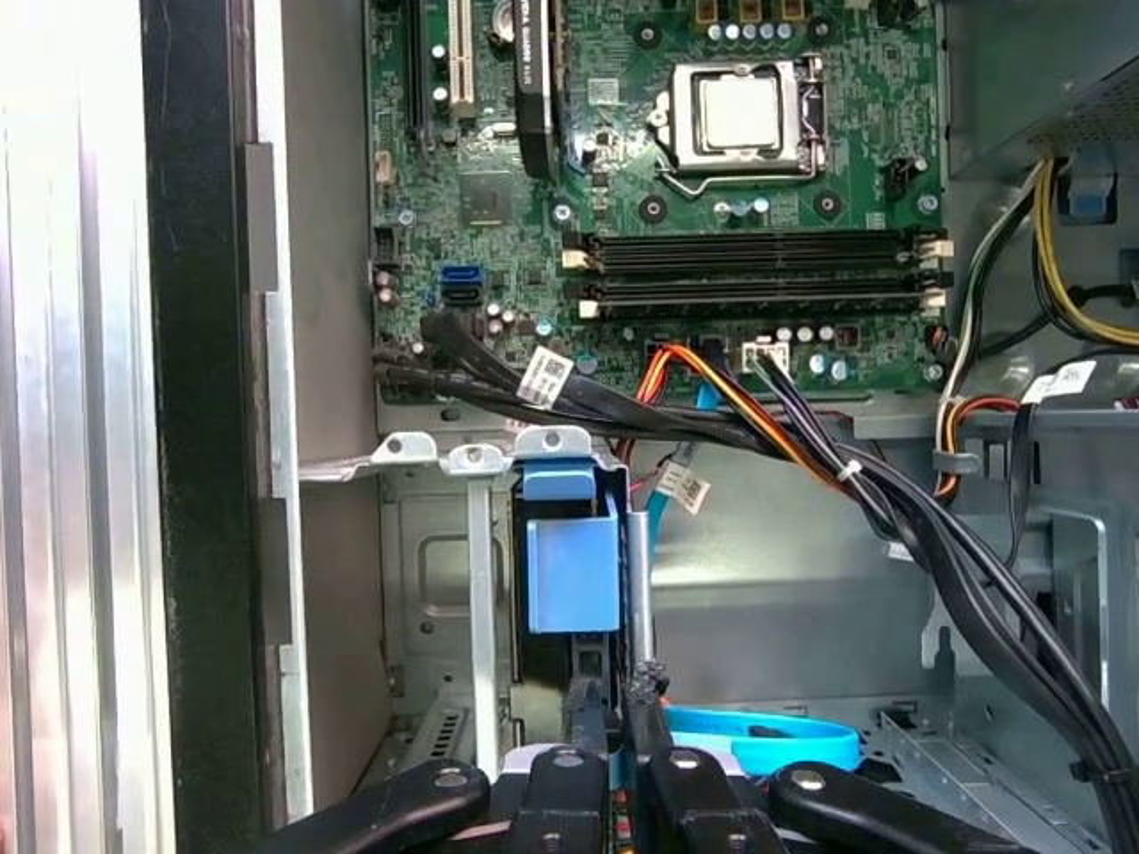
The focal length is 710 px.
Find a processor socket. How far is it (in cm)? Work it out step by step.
Location: (744, 123)
Edges: (654, 132), (825, 120)
Size in the image = √((825 - 654)² + (132 - 120)²) = 171 px
Actual size ≈ 7.4 cm
Depth = focal length × actual size / size in the image = 710 × 7.4 / 171 = 30.7 cm
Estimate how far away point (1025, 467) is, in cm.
23.9
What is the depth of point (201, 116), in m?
0.143
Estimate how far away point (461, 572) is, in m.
0.318
